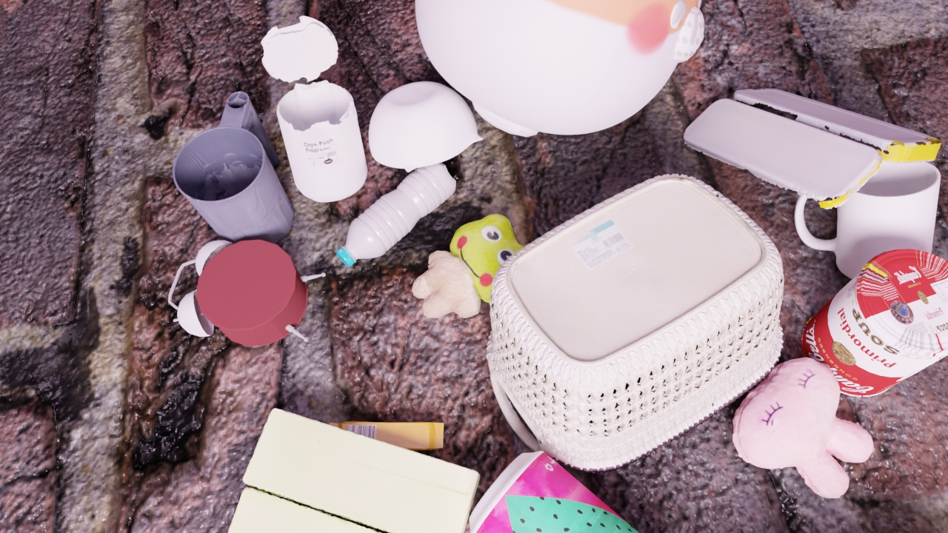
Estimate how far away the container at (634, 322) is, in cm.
56.0
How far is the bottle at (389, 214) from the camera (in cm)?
67.1
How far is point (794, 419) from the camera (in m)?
0.533
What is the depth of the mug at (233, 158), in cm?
66.5
